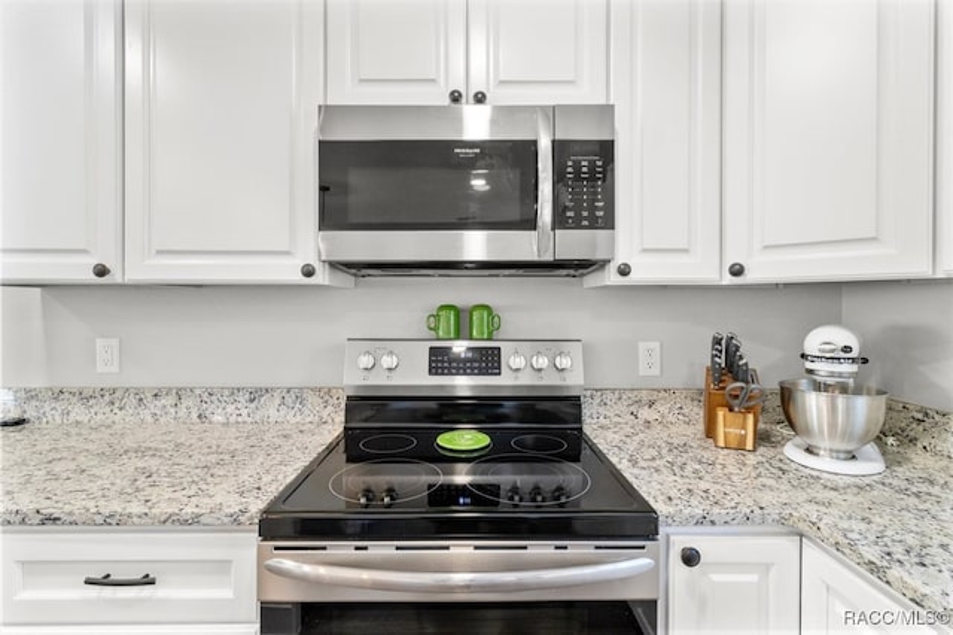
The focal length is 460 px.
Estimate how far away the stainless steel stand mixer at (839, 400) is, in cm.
112.0
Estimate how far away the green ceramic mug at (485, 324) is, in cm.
150.1
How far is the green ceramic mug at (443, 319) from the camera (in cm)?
150.0
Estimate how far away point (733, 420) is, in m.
1.25
